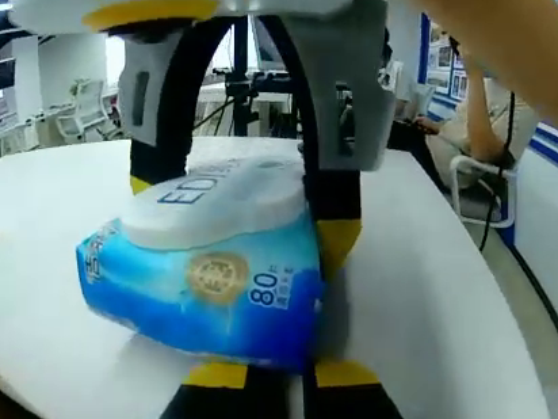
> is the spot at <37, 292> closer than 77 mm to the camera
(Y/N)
N
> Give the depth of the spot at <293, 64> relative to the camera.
Somewhere near 94 mm.
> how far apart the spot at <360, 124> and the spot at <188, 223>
It's about 75 mm.
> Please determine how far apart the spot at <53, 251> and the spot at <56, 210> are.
It's about 97 mm.
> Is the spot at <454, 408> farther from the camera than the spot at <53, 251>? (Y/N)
N
